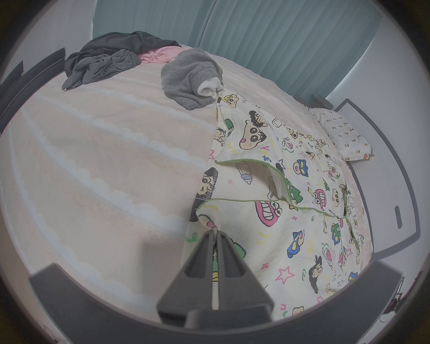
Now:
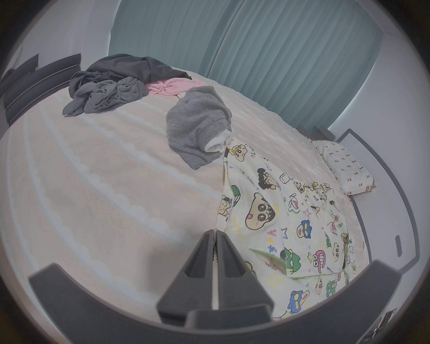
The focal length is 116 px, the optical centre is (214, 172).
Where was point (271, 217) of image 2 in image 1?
[263, 138]
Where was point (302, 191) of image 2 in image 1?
[295, 136]
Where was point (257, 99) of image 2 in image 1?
[251, 67]
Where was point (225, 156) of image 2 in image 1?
[218, 102]
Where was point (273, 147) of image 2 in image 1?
[266, 104]
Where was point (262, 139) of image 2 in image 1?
[255, 96]
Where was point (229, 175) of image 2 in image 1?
[222, 111]
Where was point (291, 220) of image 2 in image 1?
[286, 157]
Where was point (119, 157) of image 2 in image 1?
[120, 104]
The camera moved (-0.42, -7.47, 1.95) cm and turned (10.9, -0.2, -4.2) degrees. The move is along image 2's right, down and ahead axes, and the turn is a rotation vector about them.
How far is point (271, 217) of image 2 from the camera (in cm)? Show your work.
Same point in image 1: (263, 138)
Lens distortion: too large to triangulate
Depth by eye ≈ 14.2 cm
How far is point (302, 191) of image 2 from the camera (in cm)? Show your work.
Same point in image 1: (295, 136)
Lens distortion: too large to triangulate
Depth by eye ≈ 26.5 cm
